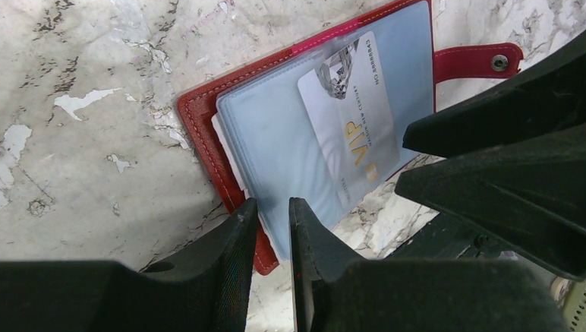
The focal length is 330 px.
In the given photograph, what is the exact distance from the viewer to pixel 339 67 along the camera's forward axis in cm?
16.0

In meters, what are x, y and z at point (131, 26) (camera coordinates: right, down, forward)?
(-0.057, -0.049, 0.115)

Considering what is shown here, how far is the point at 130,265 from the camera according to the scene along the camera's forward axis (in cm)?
13.9

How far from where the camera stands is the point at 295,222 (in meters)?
0.11

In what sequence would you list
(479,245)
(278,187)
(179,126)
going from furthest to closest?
(479,245) → (278,187) → (179,126)

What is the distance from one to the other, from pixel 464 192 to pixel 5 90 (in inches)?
6.85

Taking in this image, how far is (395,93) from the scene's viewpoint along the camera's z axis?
189 mm

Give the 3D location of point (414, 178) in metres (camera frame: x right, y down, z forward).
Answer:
(0.056, 0.006, 0.152)

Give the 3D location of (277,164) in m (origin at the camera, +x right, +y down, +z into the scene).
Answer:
(-0.007, -0.001, 0.154)

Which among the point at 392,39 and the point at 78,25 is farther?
the point at 392,39

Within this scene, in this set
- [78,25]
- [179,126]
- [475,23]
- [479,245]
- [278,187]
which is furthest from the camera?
[479,245]

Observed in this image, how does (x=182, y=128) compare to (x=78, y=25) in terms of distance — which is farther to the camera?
(x=182, y=128)

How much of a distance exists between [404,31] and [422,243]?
0.18 meters

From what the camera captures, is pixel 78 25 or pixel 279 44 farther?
pixel 279 44

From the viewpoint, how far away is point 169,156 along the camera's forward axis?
13.5 centimetres

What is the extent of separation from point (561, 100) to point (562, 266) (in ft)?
0.24

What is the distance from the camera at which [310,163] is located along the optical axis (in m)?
0.17

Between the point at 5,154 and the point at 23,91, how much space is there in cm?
2.1

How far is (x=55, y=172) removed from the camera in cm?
11.4

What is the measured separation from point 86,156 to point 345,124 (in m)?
0.12

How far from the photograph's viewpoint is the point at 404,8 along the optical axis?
177mm

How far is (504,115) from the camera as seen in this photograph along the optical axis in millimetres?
164
